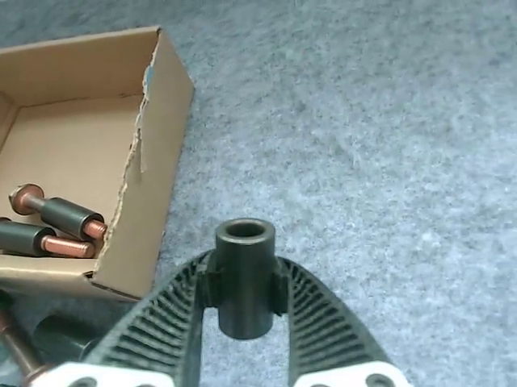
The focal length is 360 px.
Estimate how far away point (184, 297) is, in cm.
10.0
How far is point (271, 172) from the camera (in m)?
0.214
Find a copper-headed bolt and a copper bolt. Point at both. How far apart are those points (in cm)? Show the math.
Copper-headed bolt: pixel (74, 219), depth ≈ 21.0 cm
Copper bolt: pixel (54, 245), depth ≈ 21.2 cm
Gap in the image plane ≈ 2.0 cm
Depth gap = 21.2 - 21.0 = 0.2 cm
Straight-line distance = √(gap in the image plane² + depth gap²) = √(2.0² + 0.2²) = 2.0 cm
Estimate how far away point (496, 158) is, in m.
0.187
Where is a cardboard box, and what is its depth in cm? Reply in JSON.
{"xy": [94, 106], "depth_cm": 27.3}
